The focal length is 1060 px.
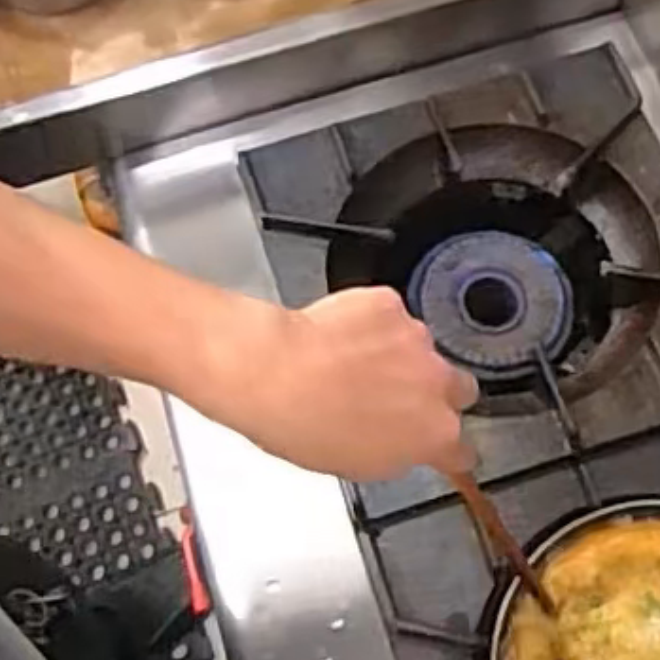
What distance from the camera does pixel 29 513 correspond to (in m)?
1.436

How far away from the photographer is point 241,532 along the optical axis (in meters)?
1.325

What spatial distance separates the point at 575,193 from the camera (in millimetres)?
787

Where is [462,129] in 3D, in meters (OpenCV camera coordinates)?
(0.101, -0.153, 0.799)

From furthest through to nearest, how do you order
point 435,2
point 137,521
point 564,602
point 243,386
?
point 137,521
point 435,2
point 564,602
point 243,386

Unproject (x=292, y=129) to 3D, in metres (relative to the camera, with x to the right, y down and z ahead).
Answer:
(-0.029, -0.155, 0.813)

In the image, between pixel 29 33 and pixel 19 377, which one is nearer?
pixel 29 33

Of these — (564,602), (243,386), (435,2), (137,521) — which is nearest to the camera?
(243,386)

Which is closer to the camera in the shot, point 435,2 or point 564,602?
point 564,602

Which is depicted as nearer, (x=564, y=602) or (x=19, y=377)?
(x=564, y=602)

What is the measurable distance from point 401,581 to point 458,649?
5.3 centimetres

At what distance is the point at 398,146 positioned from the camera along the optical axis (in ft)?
2.614

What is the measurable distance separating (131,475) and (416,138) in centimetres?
79.5

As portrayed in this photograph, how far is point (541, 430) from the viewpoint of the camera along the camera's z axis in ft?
2.262

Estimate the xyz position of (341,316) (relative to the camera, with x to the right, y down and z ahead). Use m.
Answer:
(0.005, -0.006, 0.432)

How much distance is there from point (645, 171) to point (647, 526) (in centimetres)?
27.1

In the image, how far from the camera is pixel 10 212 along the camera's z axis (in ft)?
1.338

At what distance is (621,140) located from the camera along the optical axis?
766mm

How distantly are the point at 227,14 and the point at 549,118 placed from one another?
25.0 centimetres

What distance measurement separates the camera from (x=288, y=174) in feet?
2.602

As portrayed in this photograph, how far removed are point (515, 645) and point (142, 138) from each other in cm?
45.3

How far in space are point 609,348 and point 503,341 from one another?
8.9cm

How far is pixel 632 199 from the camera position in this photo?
2.527ft
